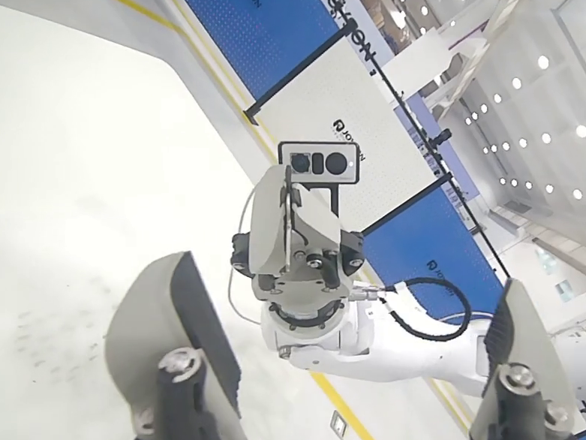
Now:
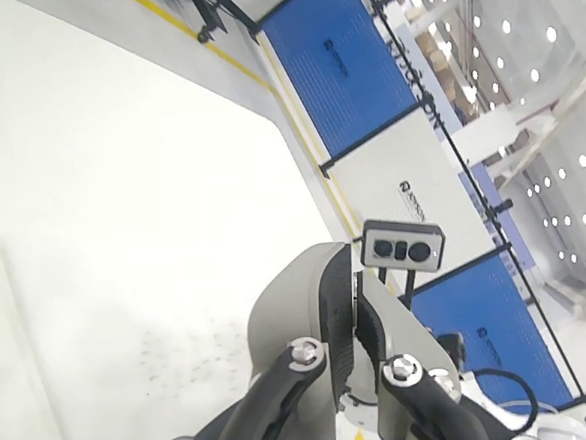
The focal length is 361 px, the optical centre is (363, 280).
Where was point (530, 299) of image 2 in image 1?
[475, 228]
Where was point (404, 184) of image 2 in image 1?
[338, 123]
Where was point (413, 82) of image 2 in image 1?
[336, 9]
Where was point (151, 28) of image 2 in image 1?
out of view
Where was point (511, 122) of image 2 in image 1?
[443, 47]
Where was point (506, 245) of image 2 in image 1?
[447, 176]
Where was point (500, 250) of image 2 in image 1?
[441, 182]
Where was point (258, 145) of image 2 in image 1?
[147, 88]
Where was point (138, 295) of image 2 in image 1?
[5, 275]
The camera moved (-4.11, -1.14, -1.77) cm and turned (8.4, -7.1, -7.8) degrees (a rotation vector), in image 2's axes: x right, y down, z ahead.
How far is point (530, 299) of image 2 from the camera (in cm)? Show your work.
Match in image 1: (475, 228)
Lens distortion: small
With the camera's turn undone = (475, 228) rotated by (-8.4, 7.1, 7.8) degrees = (528, 299)
Shift in x = 528 − 530 = -2 px, too small to triangulate
Estimated depth ≈ 333.0 cm
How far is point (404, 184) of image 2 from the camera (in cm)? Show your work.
Match in image 1: (338, 123)
Lens distortion: small
With the camera's turn undone = (338, 123) rotated by (-8.4, 7.1, 7.8) degrees = (400, 183)
Shift in x = 400 − 404 = -4 px, too small to triangulate
Estimated depth ≈ 340.9 cm
